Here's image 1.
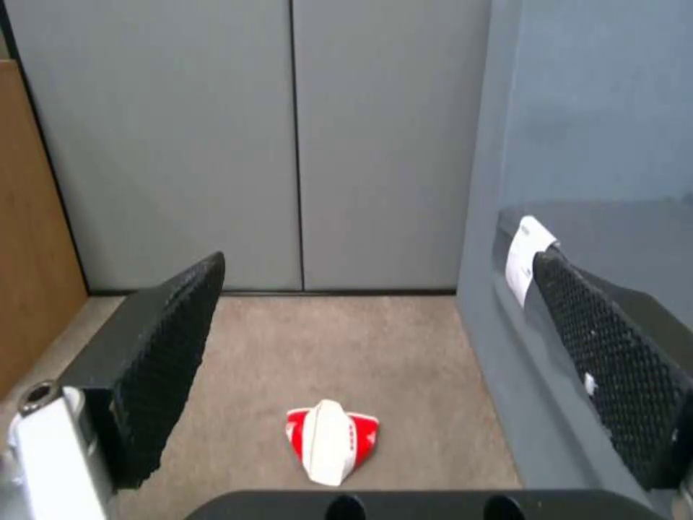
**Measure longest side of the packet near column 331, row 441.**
Approx. 15 centimeters.

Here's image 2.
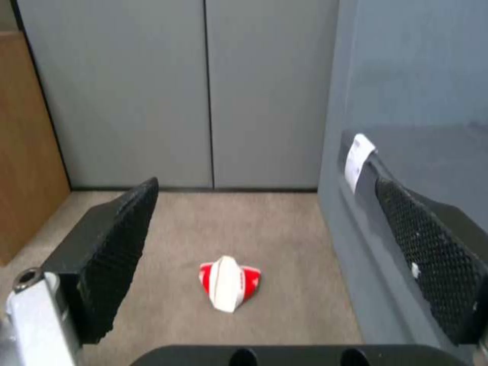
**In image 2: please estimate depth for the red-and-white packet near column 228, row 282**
Approx. 63 centimeters.

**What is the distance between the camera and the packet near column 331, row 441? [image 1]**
Approx. 58 centimeters.

